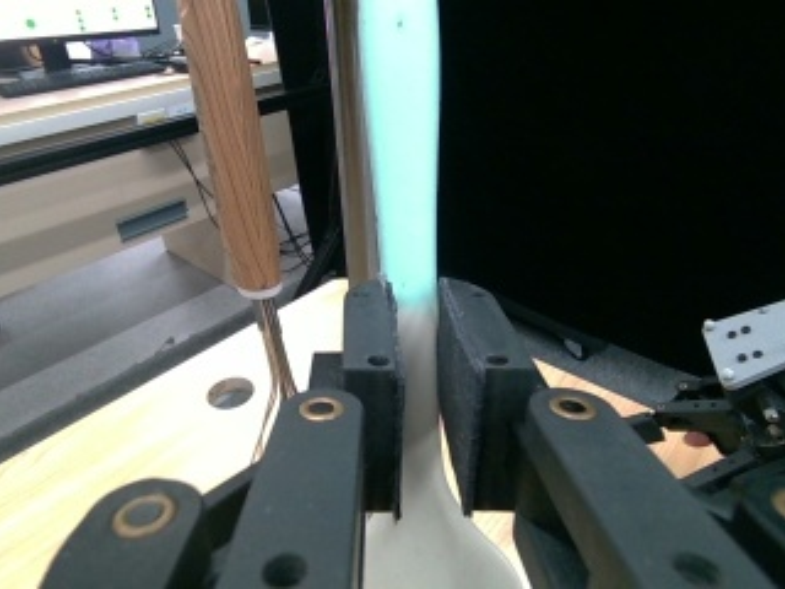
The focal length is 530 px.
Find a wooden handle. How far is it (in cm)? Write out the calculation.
Location: (212, 28)
Edge pixels: (209, 151), (262, 141)
Size in pixels = sqrt((262 - 209)^2 + (151 - 141)^2) = 54 px
True size ≈ 1.7 cm
Distance from the camera = focal length * true size / size in pixels = 530 * 1.7 / 54 = 16.7 cm
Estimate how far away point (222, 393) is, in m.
0.56
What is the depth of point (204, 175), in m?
1.57
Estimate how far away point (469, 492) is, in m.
0.08
